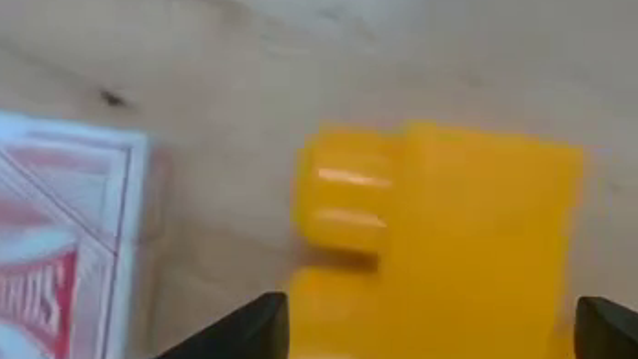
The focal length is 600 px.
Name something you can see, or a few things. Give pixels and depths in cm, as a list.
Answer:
- yellow brick (461, 277): 11.9 cm

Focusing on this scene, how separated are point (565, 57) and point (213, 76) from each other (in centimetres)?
8.9

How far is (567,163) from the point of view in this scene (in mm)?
118

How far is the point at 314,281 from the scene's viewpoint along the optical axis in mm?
131

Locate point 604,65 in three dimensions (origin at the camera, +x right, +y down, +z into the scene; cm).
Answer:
(7.4, -3.0, 15.0)

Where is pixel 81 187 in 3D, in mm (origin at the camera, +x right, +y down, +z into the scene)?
(-50, 2, 131)

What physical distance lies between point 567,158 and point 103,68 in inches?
4.31

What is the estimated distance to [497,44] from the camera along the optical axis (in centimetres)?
15.0

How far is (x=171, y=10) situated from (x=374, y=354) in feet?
0.31

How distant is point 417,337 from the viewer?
0.12 metres

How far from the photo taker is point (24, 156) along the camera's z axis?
131 mm

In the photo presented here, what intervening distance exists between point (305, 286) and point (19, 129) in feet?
0.22

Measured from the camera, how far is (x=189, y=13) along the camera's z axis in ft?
0.49

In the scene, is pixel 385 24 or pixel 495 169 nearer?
pixel 495 169

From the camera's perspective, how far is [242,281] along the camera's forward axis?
151 millimetres

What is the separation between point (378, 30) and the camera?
0.494ft

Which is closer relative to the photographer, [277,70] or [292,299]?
[292,299]
